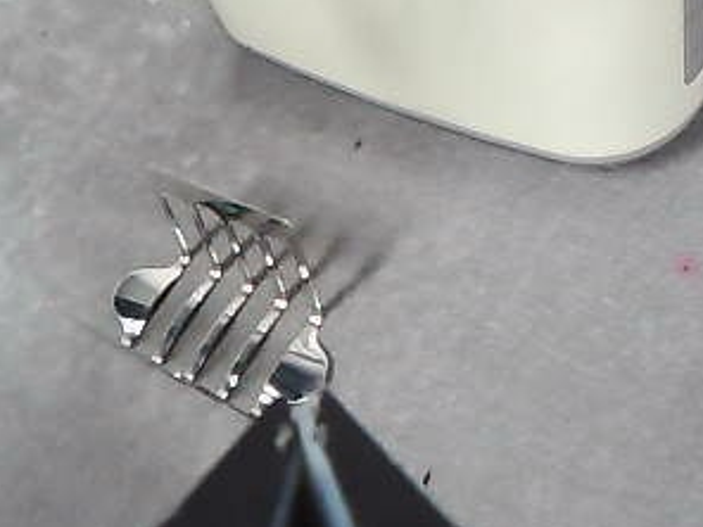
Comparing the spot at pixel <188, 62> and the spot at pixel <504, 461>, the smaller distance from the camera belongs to the spot at pixel <504, 461>.
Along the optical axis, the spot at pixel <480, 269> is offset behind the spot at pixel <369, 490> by 35.3 cm.
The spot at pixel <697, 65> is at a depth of 42.0 cm.
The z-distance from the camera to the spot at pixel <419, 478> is 42.0 cm.
